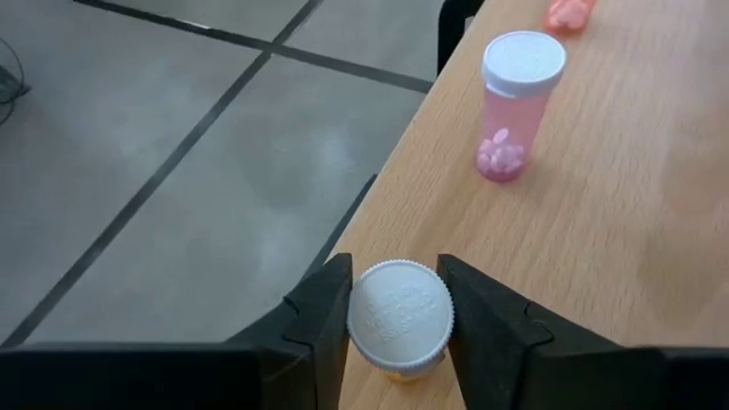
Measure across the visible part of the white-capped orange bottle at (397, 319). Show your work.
Actual size: about 2.5 cm
Opposite edges: (380, 368), (418, 264)
Size in the image = sqrt((418 - 380)^2 + (368 - 264)^2) = 111 px
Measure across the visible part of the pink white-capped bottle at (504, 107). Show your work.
Actual size: about 6.0 cm
Opposite edges: (479, 170), (536, 32)
Size in the image = sqrt((536 - 479)^2 + (170 - 32)^2) = 149 px
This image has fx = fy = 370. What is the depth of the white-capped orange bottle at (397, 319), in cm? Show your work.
Depth = focal length * actual size / size in the image = 370 * 2.5 / 111 = 8.3 cm
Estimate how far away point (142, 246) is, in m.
1.365
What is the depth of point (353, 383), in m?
0.136
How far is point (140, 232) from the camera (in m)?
1.398
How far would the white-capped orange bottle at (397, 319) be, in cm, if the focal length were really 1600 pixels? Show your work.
Depth = focal length * actual size / size in the image = 1600 * 2.5 / 111 = 36.0 cm
